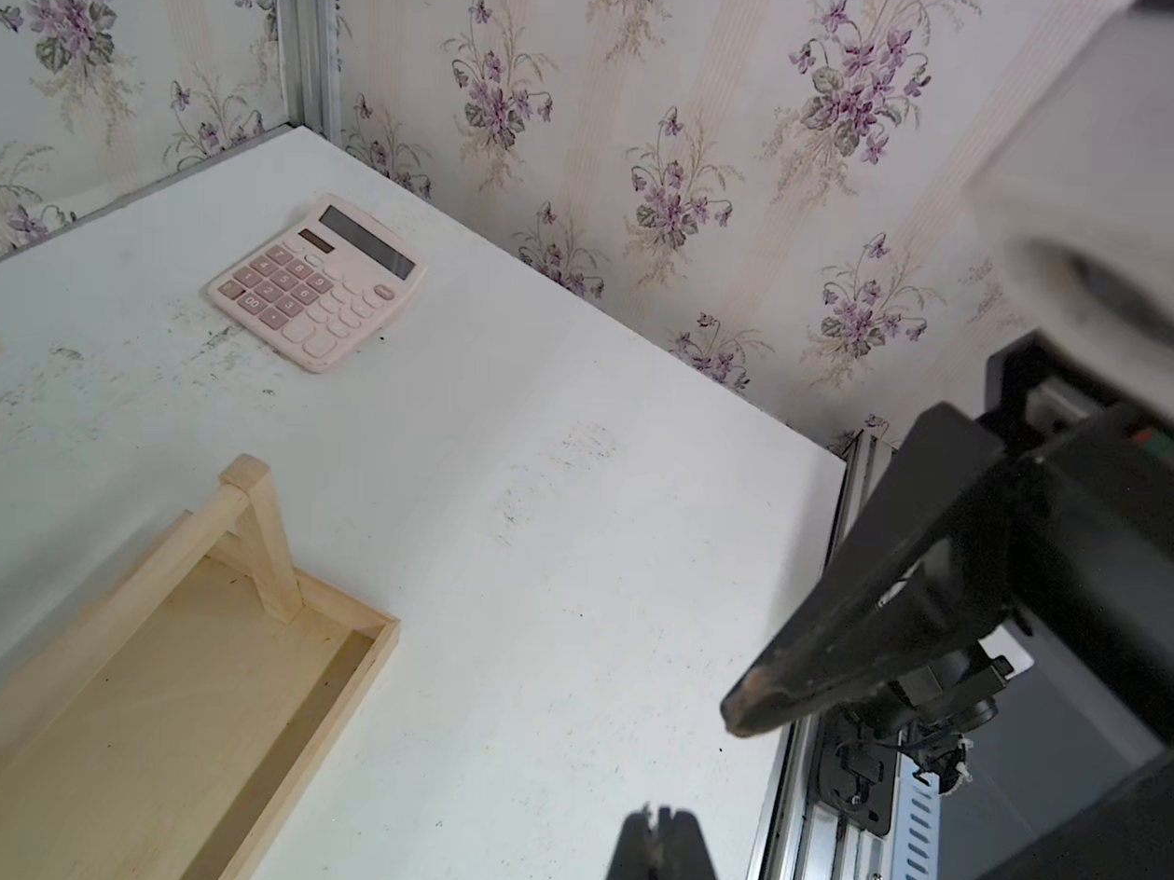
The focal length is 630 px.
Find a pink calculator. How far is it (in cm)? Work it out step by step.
Location: (329, 281)
Edge pixels: (257, 335), (392, 232)
Size in the image = sqrt((392 - 257)**2 + (335 - 232)**2) = 170 px
True size ~ 14.9 cm
Distance from the camera = focal length * true size / size in the image = 630 * 14.9 / 170 = 55.2 cm
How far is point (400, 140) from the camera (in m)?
0.73
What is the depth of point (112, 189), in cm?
57.2
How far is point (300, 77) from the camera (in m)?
0.69
